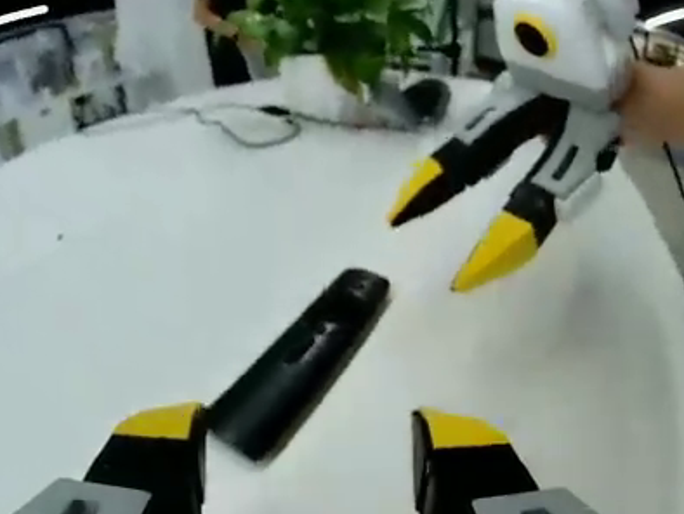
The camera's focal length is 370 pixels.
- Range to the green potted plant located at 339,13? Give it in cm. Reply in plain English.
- 49.1 cm, roughly.
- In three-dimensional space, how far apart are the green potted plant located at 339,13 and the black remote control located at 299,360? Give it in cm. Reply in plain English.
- The distance is about 53.3 cm.
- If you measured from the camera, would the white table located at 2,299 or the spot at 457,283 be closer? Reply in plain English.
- The spot at 457,283 is nearer.
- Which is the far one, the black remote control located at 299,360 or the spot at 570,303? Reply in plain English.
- The spot at 570,303 is farther.
